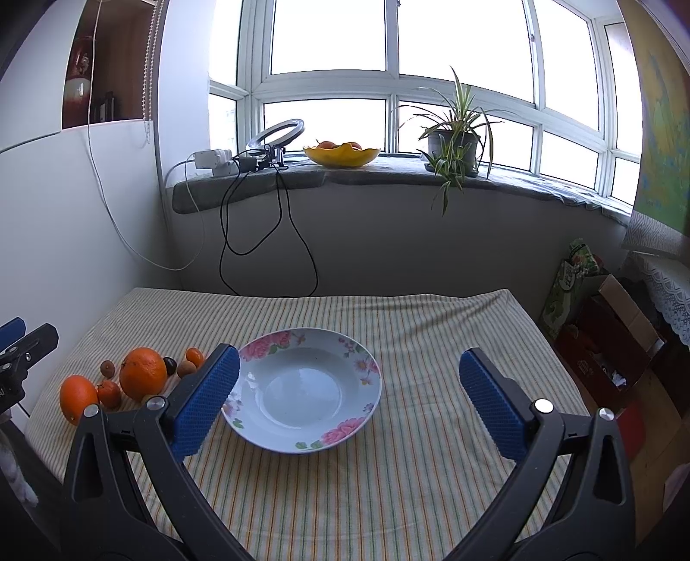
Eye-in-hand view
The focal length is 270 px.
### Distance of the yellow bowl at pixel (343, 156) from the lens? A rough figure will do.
Approximately 53 centimeters

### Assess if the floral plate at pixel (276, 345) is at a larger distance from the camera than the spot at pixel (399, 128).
No

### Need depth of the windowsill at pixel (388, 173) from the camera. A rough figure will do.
Approximately 53 centimeters

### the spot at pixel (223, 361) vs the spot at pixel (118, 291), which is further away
The spot at pixel (118, 291)

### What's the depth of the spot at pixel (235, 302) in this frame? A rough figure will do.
Approximately 42 centimeters

